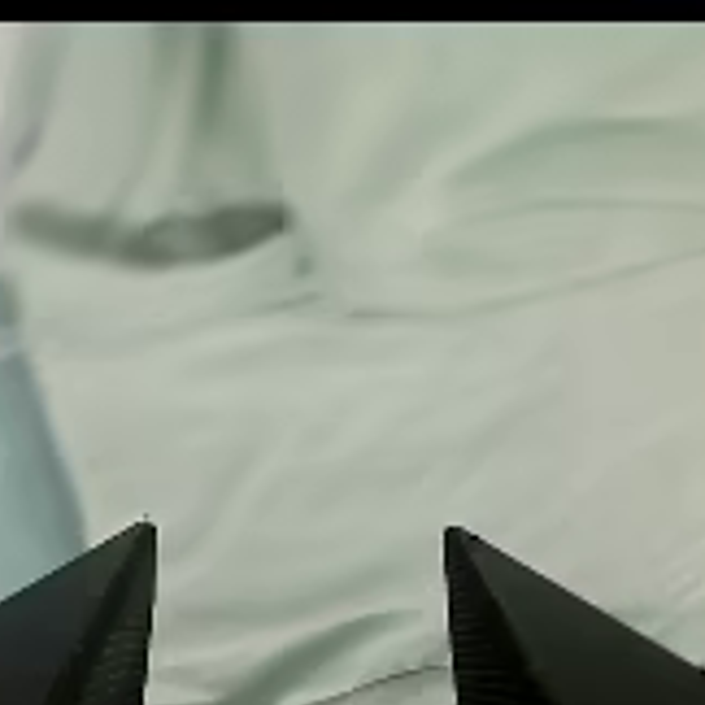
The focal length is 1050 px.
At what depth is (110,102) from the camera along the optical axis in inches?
8.17

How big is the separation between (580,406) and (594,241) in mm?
61

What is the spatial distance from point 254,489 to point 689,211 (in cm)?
14.1

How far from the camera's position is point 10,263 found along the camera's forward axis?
0.220 metres

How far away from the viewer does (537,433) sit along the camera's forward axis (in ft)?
1.052

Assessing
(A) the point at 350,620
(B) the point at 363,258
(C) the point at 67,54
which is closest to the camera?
(C) the point at 67,54

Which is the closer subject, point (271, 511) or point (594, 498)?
point (271, 511)

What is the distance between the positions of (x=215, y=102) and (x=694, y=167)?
0.134 metres

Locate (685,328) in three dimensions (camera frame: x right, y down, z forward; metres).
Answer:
(0.100, -0.007, 0.320)

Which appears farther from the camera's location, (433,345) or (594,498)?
(594,498)

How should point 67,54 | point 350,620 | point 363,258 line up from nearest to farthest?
point 67,54, point 363,258, point 350,620

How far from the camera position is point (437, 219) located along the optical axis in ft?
0.843

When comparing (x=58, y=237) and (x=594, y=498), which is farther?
(x=594, y=498)

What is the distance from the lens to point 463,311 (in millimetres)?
278

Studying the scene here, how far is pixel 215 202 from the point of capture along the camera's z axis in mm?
230

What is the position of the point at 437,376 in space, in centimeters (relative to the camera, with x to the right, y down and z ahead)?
(2.3, 0.7, 28.9)

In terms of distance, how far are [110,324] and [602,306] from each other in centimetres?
14.0

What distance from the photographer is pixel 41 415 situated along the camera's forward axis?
246 mm

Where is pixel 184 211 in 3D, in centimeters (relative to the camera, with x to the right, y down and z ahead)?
(-3.6, -3.1, 22.8)

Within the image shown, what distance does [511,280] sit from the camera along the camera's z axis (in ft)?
0.915

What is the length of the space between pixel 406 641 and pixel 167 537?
4.42 inches

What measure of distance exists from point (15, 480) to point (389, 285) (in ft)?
0.343

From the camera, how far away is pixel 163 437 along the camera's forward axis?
264 mm
